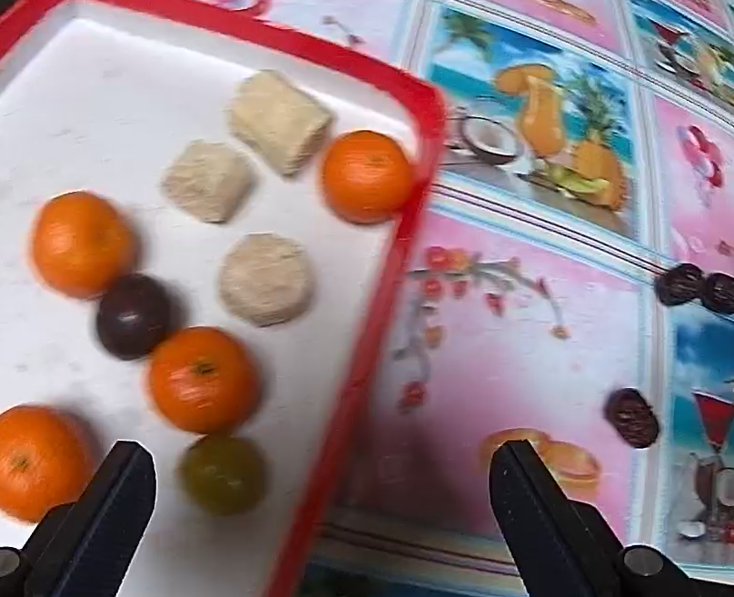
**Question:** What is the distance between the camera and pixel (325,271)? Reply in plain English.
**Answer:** That's 8.4 inches.

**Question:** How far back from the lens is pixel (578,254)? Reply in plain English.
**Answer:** Roughly 9.7 inches from the viewpoint.

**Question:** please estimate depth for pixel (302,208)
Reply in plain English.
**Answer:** Looks like 8.7 inches.

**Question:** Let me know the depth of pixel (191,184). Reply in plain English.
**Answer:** About 7.3 inches from the camera.

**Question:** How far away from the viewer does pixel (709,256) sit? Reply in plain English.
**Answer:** It's roughly 10.6 inches from the lens.

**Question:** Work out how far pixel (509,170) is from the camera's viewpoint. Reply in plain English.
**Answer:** It's about 10.2 inches away.

